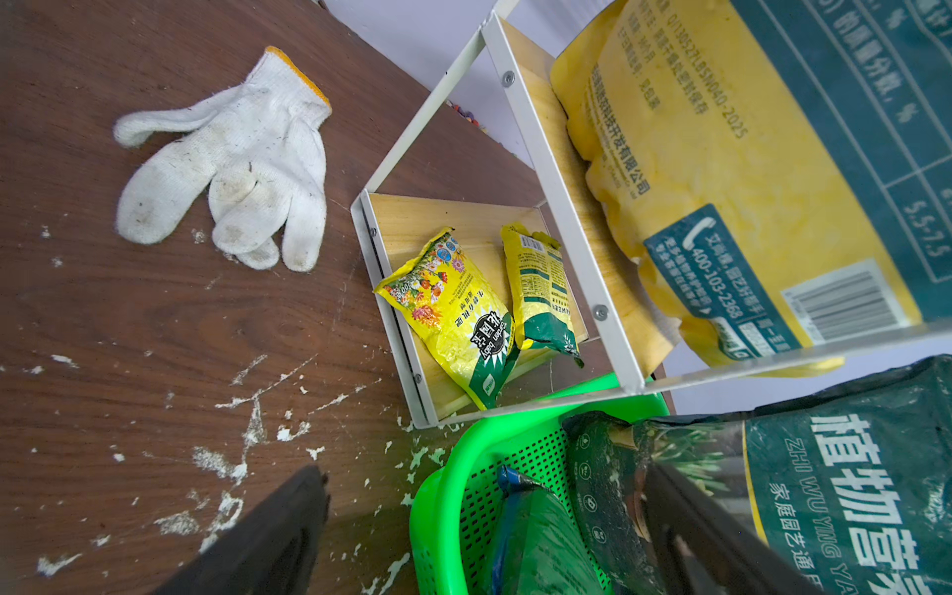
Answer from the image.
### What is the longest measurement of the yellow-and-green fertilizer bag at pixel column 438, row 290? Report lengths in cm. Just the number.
13.7

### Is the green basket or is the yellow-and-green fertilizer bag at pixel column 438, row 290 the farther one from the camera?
yellow-and-green fertilizer bag

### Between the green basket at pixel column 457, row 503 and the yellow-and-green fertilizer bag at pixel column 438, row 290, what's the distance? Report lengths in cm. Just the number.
14.9

